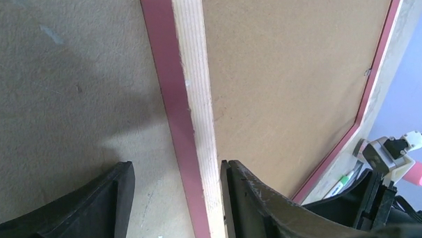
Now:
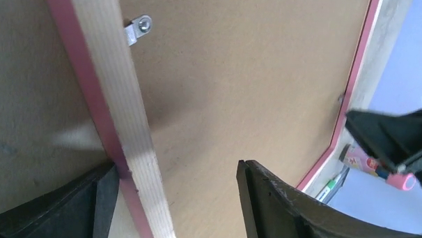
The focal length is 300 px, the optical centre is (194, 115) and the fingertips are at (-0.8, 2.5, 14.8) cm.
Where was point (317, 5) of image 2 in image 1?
out of view
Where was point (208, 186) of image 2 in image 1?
[248, 143]
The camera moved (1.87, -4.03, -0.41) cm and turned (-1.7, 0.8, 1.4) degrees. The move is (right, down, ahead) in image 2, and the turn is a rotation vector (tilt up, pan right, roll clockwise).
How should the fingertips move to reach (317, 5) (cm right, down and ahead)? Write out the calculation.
Same point in image 1: out of view, so can't triangulate
Depth by eye: about 25.3 cm
Right of the camera = (x - centre x) * depth / focal length = (317 - 194) * 25.3 / 300 = 10.4 cm
Down from the camera = (y - centre y) * depth / focal length = (5 - 115) * 25.3 / 300 = -9.3 cm
From the fingertips = (right, down, depth) - fingertips = (10.4, -9.3, 25.3) - (-0.8, 2.5, 14.8) = (11.2, -11.8, 10.5) cm
Would the fingertips close on that exact spot? no
